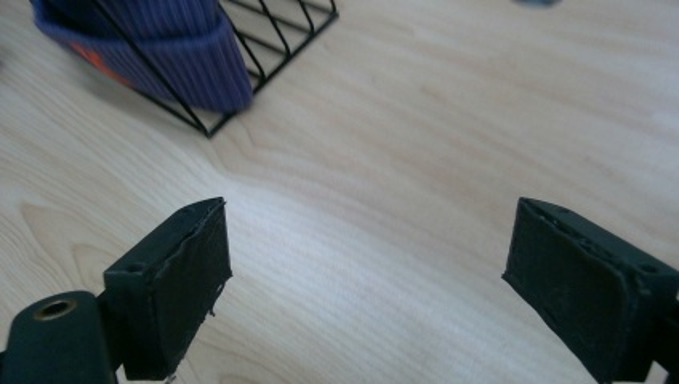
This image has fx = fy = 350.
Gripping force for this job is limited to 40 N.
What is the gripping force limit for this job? 40 N
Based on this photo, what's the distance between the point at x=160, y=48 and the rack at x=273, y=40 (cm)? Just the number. 10.5
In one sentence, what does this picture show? A gripper's two dark jaws are open above a pale wood-grain surface, with a black wire basket or rack holding a blue ribbed fabric item at the upper left.
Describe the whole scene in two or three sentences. The view looks down on a light wood-grain surface, with a dark gripper jaw on each side near the bottom. At the upper left, a blue ribbed fabric item with a bit of orange sits in a black wire frame. Part of a small dark object is just visible at the top edge, and the space between the jaws is empty.
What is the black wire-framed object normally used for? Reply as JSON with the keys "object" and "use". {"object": "black wire basket or rack", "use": "holding or storing items"}
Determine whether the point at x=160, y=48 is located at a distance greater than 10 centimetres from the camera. yes
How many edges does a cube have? 12 edges
